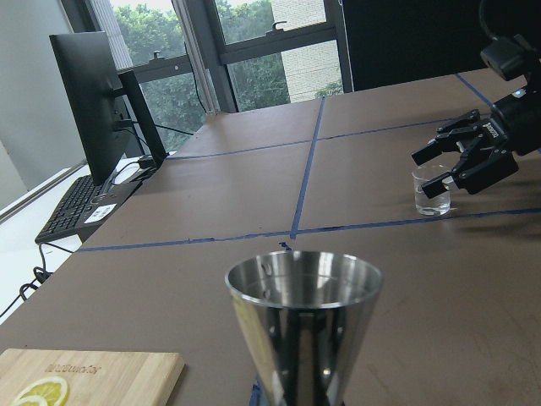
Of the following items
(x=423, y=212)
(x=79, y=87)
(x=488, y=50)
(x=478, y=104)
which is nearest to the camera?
(x=488, y=50)

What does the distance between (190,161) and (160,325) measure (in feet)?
1.913

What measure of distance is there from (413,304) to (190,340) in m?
0.248

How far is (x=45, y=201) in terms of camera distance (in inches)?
50.74

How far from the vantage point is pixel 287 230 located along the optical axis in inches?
23.89

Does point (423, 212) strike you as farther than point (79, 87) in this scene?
No

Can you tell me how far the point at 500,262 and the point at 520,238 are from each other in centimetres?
5.7

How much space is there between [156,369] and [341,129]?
2.379ft

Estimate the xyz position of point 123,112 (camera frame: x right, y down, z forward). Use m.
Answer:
(-0.429, -0.272, 1.147)

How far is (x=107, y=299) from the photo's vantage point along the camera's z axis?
0.548 meters

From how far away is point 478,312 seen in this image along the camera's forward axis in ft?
1.278

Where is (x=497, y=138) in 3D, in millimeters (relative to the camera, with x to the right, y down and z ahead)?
(282, -83, 488)

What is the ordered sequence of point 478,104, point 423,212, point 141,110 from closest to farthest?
point 423,212
point 478,104
point 141,110

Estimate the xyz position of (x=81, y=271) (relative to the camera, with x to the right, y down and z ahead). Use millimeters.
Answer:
(-305, 107, 632)

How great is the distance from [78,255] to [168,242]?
16.8 centimetres

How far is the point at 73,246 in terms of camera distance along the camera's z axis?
948 millimetres

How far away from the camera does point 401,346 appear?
14.75 inches

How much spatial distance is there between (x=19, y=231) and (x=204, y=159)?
1.955 feet

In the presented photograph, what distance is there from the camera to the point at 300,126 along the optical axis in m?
1.062

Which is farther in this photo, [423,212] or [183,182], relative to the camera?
[183,182]

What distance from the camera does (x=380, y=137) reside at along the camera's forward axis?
859 millimetres

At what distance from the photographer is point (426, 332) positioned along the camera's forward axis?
382mm

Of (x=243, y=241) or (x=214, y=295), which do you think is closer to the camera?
(x=214, y=295)
